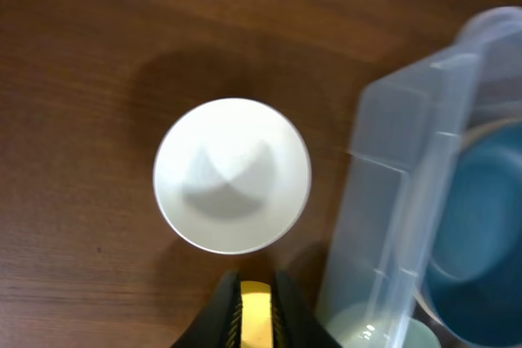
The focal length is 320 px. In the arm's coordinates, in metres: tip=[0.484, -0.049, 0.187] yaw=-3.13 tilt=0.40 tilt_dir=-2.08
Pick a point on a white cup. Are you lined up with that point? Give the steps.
White cup: pixel (233, 170)
Where the gripper would land: (214, 188)
Gap right in the picture ≈ 0.017 m
Gap up in the picture ≈ 0.016 m
Picture right, in the arm's axes = (cos(yaw), sin(yaw)) = (cos(-3.13), sin(-3.13)) = (-1.000, -0.012)
Picture up, in the arm's axes = (-sin(yaw), cos(yaw)) = (0.012, -1.000)
Move = gap right × picture right + gap up × picture up = 0.017 × (-1.000, -0.012) + 0.016 × (0.012, -1.000) = (-0.017, -0.016) m
Target = tip + move = (0.484, -0.049) + (-0.017, -0.016) = (0.467, -0.065) m
Length of the move = √((-0.017)² + (-0.016)²) = 0.023 m
Lined up (within 0.02 m)? 0.023 ≥ 0.02, so no
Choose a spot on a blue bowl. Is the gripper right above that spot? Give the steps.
Blue bowl: pixel (495, 283)
Where the gripper would land: (214, 188)
Gap right in the picture ≈ 0.281 m
Gap up in the picture ≈ -0.099 m
Picture right, in the arm's axes = (cos(yaw), sin(yaw)) = (cos(-3.13), sin(-3.13)) = (-1.000, -0.012)
Picture up, in the arm's axes = (-sin(yaw), cos(yaw)) = (0.012, -1.000)
Move = gap right × picture right + gap up × picture up = 0.281 × (-1.000, -0.012) + (-0.099) × (0.012, -1.000) = (-0.282, 0.096) m
Target = tip + move = (0.484, -0.049) + (-0.282, 0.096) = (0.202, 0.047) m
Length of the move = √((-0.282)² + 0.096²) = 0.298 m
Lined up (within 0.02 m)? 0.298 ≥ 0.02, so no
